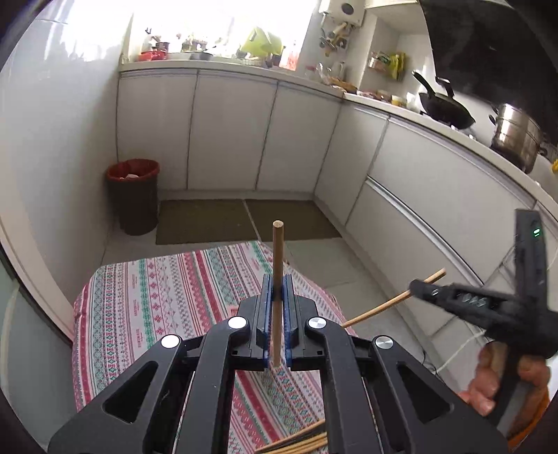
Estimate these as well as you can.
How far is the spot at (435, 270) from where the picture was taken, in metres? approximately 0.635 metres
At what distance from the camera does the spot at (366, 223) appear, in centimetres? approximately 99.4 centimetres
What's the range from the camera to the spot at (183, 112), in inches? approximately 33.2 inches
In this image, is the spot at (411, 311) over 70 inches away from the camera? nope
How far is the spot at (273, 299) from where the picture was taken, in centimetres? approximately 11.6 centimetres
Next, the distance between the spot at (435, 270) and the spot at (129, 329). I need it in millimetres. approximately 936 millimetres
